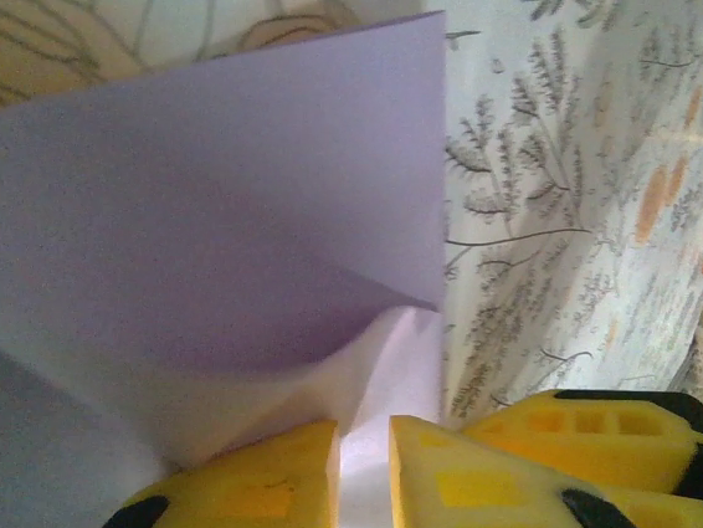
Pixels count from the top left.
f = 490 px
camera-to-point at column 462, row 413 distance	140 mm
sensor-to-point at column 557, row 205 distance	147 mm
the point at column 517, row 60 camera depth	107 mm
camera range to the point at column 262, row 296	69 mm
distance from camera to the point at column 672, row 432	122 mm
